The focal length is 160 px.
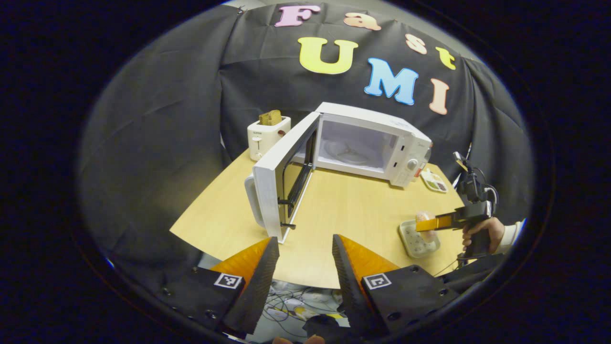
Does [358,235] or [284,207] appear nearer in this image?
[284,207]

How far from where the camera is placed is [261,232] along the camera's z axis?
357 mm

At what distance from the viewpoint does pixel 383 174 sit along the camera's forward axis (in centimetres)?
55.5

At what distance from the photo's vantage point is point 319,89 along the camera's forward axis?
786mm

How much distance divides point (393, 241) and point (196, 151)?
1.030 meters

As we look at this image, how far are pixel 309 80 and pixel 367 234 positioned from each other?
3.053ft

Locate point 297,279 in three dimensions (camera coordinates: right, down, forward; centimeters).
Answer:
(-1.6, 25.3, 25.4)

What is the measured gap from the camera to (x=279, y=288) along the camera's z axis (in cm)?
68.6

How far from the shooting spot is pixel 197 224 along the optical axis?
336 mm

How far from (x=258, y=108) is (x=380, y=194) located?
89.9 centimetres

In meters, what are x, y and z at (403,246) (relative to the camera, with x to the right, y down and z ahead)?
(0.286, 0.237, 0.328)

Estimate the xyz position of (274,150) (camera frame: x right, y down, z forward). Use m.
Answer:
(-0.047, -0.043, 0.230)

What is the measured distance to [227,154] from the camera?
1.003 m

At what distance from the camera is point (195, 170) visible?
735 mm

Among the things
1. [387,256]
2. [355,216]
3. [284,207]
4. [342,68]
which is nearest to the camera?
[284,207]

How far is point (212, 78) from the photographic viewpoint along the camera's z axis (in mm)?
614

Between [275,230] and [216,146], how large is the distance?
860 millimetres

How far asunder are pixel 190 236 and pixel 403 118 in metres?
1.291

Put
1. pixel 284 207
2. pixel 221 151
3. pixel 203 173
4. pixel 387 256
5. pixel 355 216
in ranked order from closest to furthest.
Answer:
pixel 284 207, pixel 387 256, pixel 355 216, pixel 203 173, pixel 221 151

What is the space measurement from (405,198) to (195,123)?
1114mm

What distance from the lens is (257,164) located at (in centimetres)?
19.5

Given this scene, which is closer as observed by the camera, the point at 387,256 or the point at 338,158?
the point at 387,256

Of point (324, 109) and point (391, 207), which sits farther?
point (324, 109)
